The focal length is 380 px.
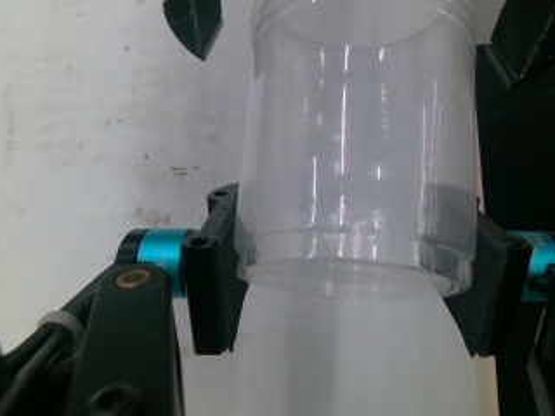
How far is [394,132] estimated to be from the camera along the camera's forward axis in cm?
7.5

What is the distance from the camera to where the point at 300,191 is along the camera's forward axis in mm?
76

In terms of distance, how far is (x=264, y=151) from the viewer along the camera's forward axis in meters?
0.083

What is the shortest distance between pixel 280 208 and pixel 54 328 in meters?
0.045

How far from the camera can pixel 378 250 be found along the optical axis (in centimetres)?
7.0

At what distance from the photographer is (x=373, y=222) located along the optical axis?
71 mm

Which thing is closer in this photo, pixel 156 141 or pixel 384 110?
pixel 384 110

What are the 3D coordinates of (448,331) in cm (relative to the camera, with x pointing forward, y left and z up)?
(19.4, -9.2, -6.6)

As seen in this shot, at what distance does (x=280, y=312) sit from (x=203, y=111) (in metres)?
0.122

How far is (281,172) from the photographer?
79 millimetres

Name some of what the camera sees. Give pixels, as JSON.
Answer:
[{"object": "clear plastic cup", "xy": [363, 156]}]

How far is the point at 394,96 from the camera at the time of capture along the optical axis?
76 mm

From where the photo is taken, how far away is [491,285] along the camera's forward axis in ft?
0.241

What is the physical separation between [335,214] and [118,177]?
0.176m

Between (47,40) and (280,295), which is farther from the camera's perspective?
(47,40)

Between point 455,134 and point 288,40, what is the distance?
41 mm

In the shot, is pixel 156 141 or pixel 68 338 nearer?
pixel 68 338

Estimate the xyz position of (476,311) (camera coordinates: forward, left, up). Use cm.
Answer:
(8.0, -4.4, -2.3)
